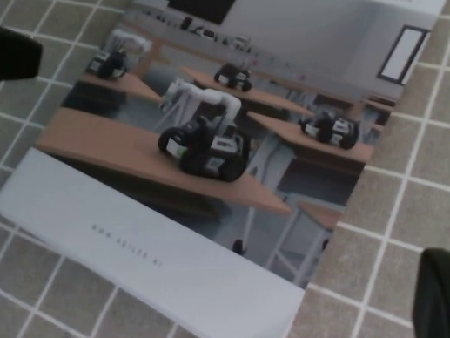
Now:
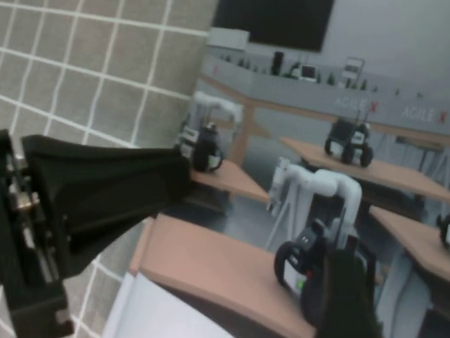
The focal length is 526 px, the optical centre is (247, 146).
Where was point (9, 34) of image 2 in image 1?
out of view
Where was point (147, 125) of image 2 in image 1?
[68, 51]
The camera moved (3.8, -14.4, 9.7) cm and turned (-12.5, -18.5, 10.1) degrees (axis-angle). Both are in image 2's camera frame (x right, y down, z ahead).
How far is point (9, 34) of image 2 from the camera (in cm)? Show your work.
Match in image 1: out of view, so can't triangulate
Estimated depth ≈ 45.9 cm
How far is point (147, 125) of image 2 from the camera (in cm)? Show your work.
Match in image 1: (68, 51)
Lens distortion: small
Corrected for the turn = (68, 51) rotated by (12.5, 18.5, -10.1) degrees = (215, -46)
Parallax in y = -46 - 125 = -171 px
Pixels from centre = -46 - 146 = -192 px
Depth = (focal length · move down - pixels from centre · move ahead) / parallax = (526 · (-14.4) - (-192) · 9.7) / (-171) = (-7574.4 - (-1862.4)) / (-171) = -5712 / (-171) = 33.4 cm
